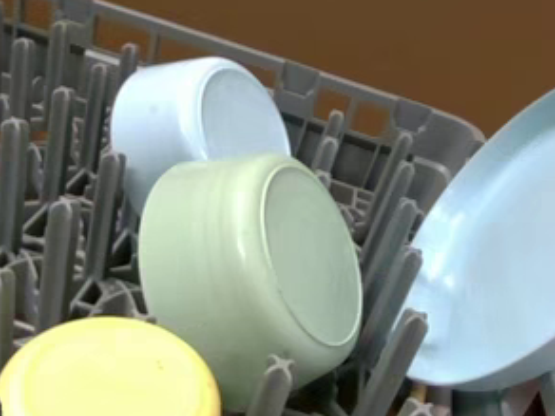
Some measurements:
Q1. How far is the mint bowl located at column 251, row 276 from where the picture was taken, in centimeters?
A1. About 22.8 cm.

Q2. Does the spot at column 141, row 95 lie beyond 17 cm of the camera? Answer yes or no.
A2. Yes.

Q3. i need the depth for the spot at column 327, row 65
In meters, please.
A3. 0.600 m, roughly.

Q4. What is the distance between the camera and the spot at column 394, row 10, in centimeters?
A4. That's 56.6 cm.

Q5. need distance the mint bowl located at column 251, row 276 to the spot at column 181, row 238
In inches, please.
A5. I get 1.3 in.

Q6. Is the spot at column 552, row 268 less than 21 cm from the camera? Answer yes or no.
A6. No.

